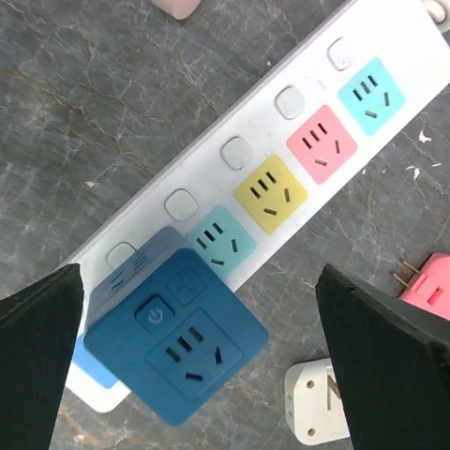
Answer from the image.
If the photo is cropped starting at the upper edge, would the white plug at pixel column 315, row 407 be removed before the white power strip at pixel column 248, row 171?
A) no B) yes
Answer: A) no
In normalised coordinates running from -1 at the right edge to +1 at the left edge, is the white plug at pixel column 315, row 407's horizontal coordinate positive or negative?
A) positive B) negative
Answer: B) negative
